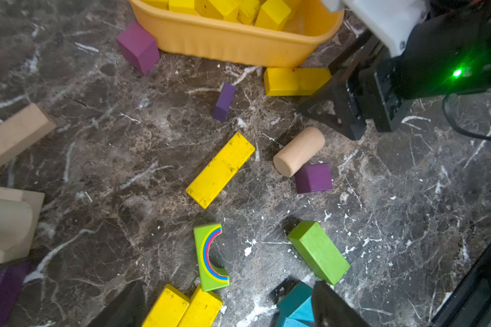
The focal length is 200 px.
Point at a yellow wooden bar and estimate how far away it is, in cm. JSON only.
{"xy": [171, 304], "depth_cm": 20.0}
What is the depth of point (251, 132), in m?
0.258
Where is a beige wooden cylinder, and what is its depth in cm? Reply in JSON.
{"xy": [306, 144], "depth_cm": 23.3}
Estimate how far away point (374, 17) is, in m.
0.157
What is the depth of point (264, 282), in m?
0.233
